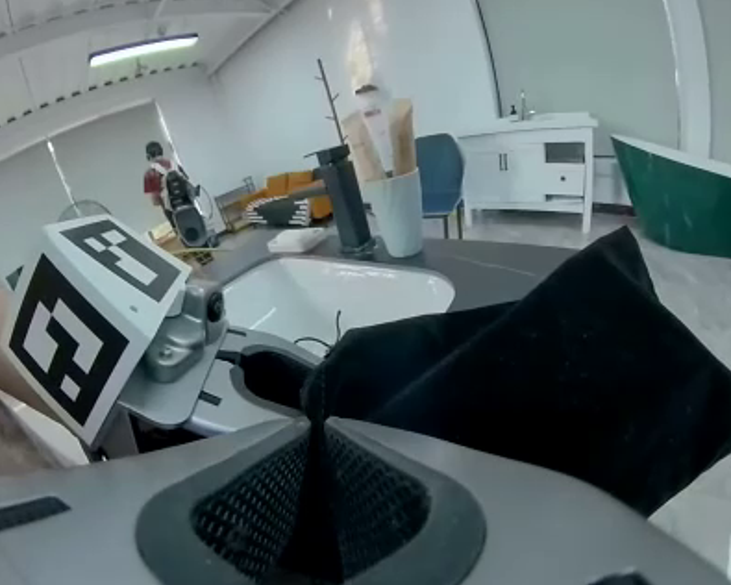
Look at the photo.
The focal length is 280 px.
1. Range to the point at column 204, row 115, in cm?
About 368.4 cm.
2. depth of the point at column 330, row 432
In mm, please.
99 mm, roughly.
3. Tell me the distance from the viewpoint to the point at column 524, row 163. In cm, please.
The camera is 191.6 cm from the point at column 524, row 163.
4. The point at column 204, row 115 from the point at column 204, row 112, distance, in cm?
approx 7.0 cm
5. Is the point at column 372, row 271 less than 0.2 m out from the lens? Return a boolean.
False
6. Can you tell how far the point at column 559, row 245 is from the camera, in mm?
1830 mm from the camera.
